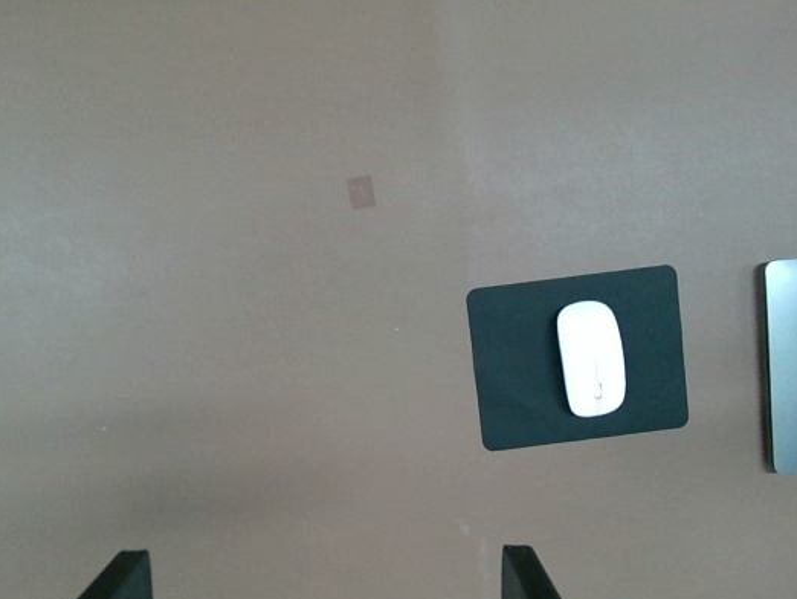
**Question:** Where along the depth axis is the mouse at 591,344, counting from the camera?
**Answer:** around 0.563 metres

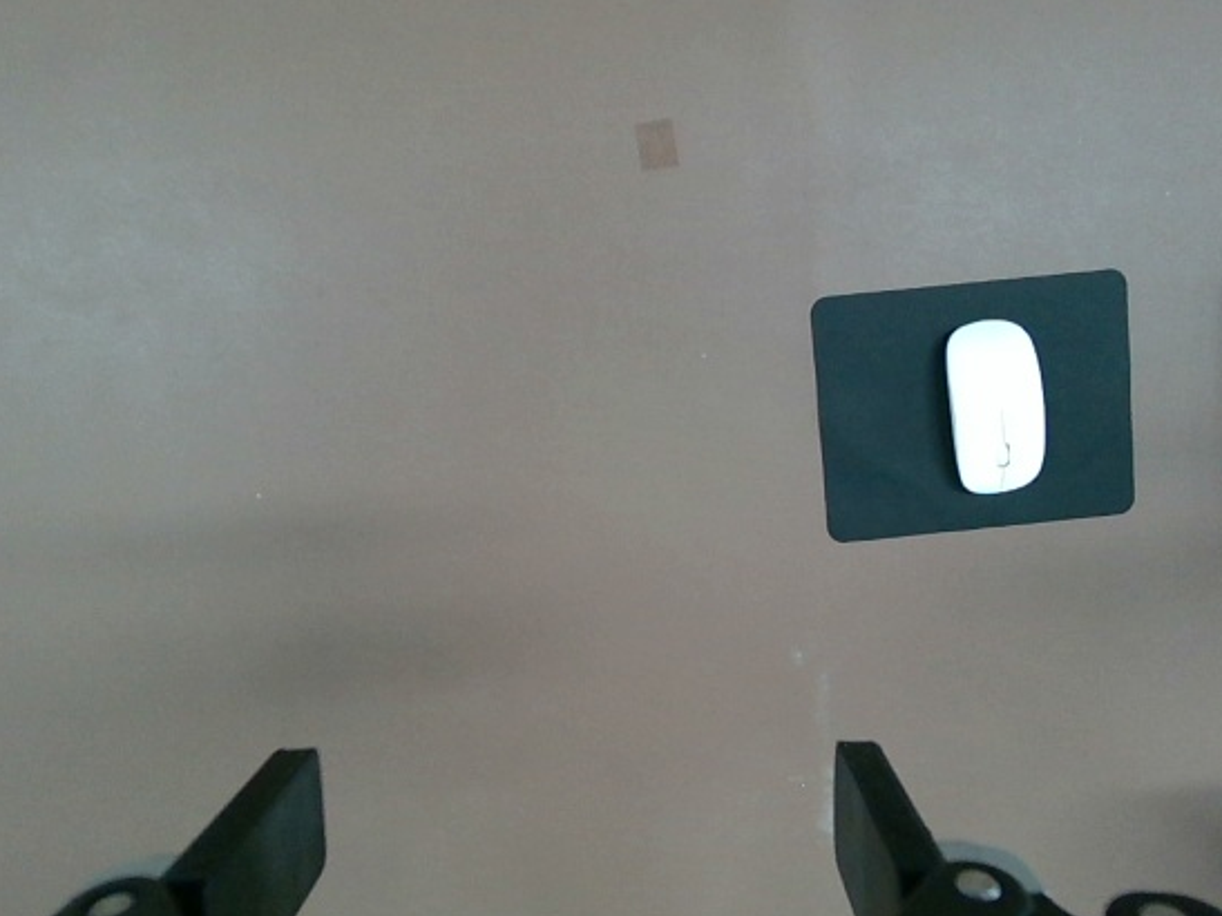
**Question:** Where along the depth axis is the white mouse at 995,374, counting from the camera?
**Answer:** around 0.548 metres

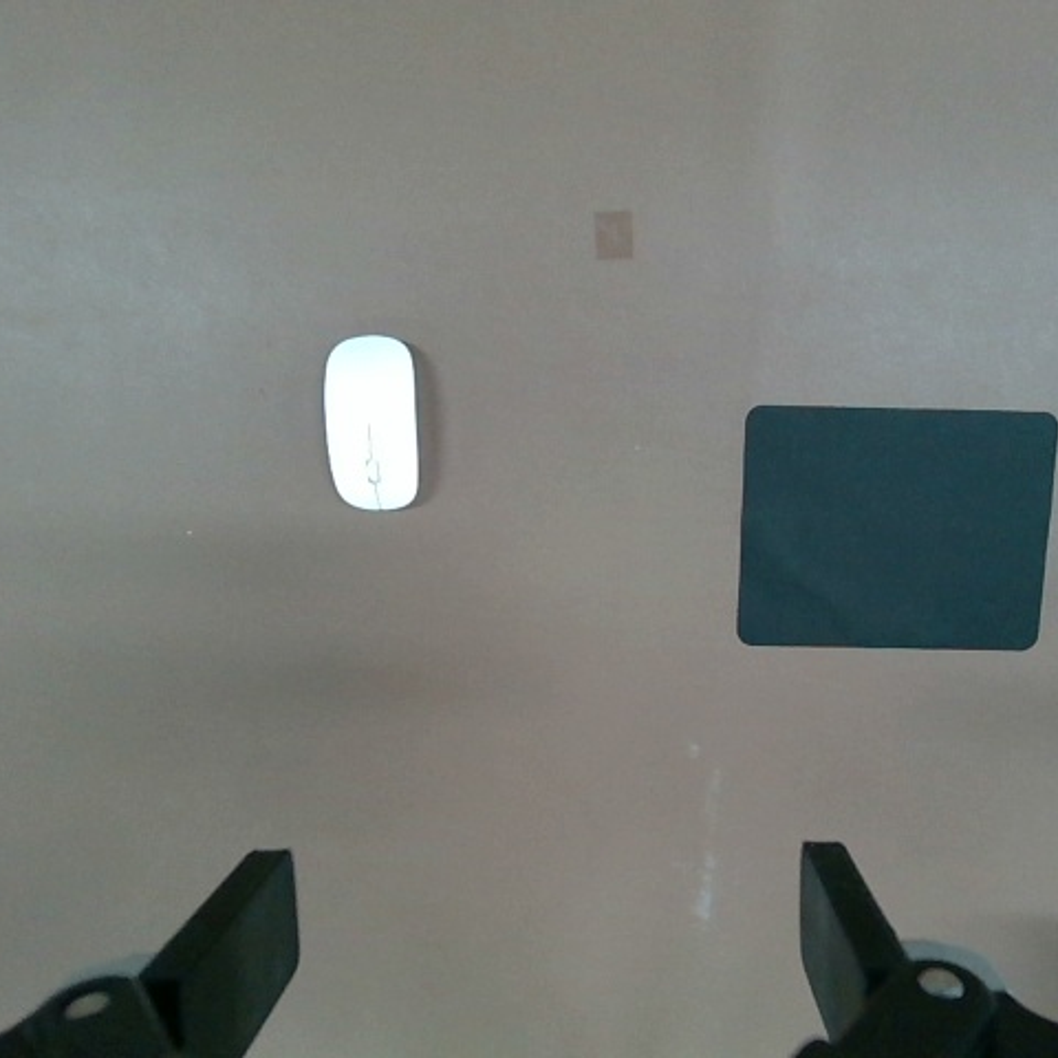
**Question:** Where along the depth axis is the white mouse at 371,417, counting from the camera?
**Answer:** around 0.557 metres

